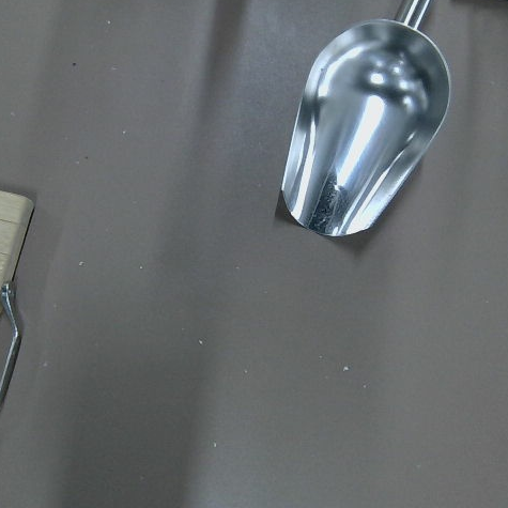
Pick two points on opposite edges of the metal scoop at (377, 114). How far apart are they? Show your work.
Physical size: about 9.4 cm
Edges: (305, 86), (433, 137)
Apparent size = sqrt((433 - 305)^2 + (137 - 86)^2) = 138 px
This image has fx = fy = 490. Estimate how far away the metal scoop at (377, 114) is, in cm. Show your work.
Distance = focal length * physical size / apparent size = 490 * 9.4 / 138 = 33.4 cm
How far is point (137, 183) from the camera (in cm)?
36.5
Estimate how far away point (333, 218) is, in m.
0.346
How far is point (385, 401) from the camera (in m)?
0.342
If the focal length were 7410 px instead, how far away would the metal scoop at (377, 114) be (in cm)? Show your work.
Distance = focal length * physical size / apparent size = 7410 * 9.4 / 138 = 504.7 cm
